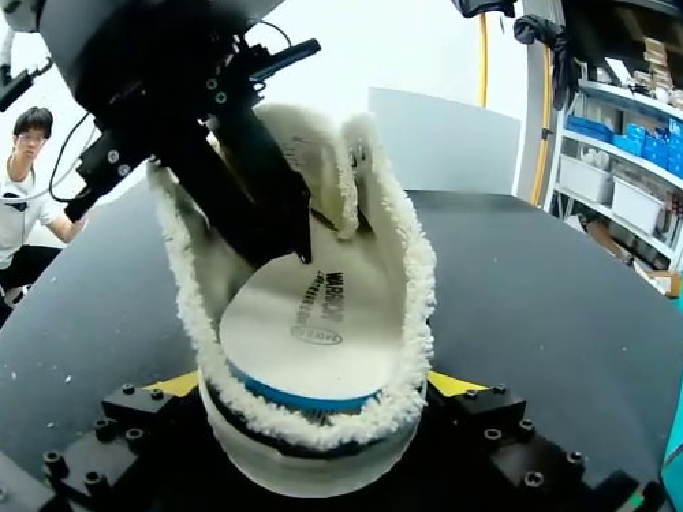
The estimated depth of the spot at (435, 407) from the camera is eight centimetres.
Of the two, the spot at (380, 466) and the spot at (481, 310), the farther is the spot at (481, 310).
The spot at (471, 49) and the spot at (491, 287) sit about one hundred eighty-three centimetres from each other.
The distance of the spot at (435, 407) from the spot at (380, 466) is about three centimetres.
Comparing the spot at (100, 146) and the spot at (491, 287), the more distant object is the spot at (491, 287).
